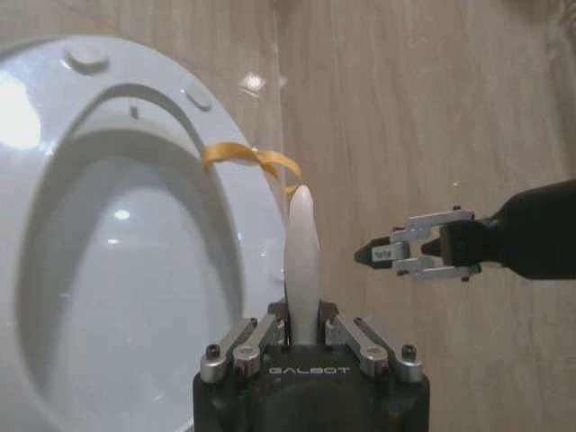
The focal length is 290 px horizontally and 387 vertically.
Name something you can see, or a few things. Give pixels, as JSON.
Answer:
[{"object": "toilet brush", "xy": [301, 261]}]

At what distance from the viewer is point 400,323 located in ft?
2.081

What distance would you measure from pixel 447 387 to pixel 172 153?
22.63 inches

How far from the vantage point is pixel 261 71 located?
953 mm

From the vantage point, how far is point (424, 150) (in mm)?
609

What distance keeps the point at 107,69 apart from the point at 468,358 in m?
0.653

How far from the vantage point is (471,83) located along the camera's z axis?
1.782 ft

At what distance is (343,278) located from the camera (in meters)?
0.766

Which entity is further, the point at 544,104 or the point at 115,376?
the point at 544,104

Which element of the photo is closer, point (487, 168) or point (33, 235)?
point (33, 235)

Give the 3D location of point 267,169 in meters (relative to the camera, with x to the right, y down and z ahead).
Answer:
(-0.032, -0.058, 0.440)

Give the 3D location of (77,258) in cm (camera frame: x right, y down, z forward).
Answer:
(-23.0, 3.1, 31.9)

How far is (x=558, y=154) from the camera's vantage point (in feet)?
1.437

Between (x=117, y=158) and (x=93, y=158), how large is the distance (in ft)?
0.105

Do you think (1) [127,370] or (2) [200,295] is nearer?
(1) [127,370]

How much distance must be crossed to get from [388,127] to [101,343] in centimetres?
62.8

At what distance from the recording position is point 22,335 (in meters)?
0.238

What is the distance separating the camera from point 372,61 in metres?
0.733
